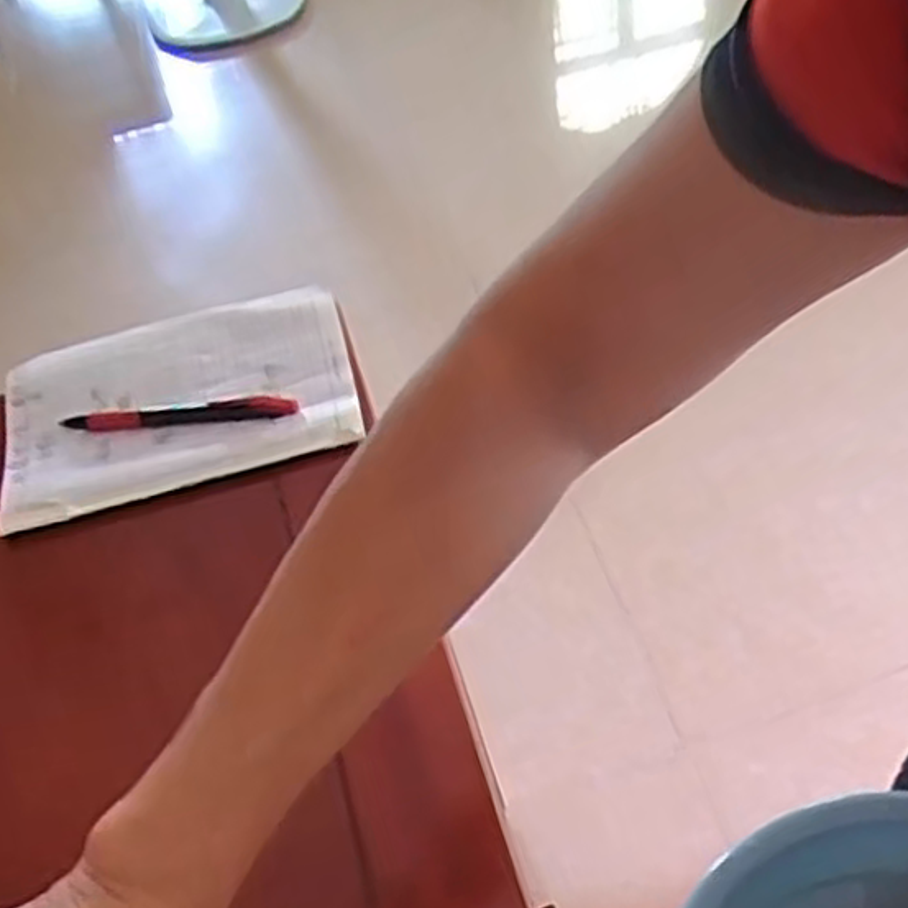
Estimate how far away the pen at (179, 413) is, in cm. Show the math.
Edge pixels: (60, 424), (298, 404)
Actual span across the line of sight ≈ 14.3 cm
Span in pixels = sqrt((298 - 60)^2 + (424 - 404)^2) = 239 px
Focal length ≈ 1030 px
Depth = focal length * actual span / span in pixels = 1030 * 14.3 / 239 = 61.6 cm
